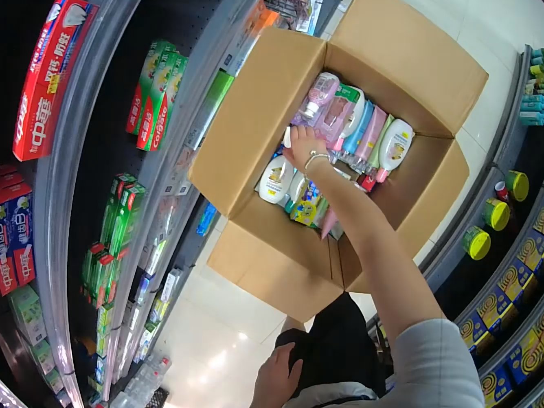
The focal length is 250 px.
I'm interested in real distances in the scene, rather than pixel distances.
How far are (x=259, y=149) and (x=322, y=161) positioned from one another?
13.7cm

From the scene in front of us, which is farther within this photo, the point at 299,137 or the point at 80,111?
the point at 299,137

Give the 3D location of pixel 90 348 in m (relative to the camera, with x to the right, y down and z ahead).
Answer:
(-0.785, 0.646, 0.758)

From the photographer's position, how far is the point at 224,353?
4.995 metres

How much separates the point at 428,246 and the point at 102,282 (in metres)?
1.464

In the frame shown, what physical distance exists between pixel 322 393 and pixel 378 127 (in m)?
0.627

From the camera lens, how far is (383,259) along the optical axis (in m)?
0.279

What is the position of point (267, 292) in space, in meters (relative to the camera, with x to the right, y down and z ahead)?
(-0.008, 0.206, 0.559)

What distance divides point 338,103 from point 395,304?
1.545 ft

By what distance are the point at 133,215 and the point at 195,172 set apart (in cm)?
18.4

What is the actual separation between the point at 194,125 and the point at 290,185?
1.027ft

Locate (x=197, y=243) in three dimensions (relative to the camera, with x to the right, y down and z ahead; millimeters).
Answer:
(-380, 204, 1237)

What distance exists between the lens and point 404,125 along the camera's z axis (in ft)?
1.822

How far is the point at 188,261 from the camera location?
130.0 cm

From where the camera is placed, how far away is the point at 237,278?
0.567 m

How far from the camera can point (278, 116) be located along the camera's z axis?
0.426 meters

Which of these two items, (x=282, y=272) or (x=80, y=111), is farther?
(x=282, y=272)

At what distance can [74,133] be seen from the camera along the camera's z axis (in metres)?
0.226

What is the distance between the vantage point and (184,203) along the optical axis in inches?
33.22

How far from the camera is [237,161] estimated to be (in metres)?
0.460
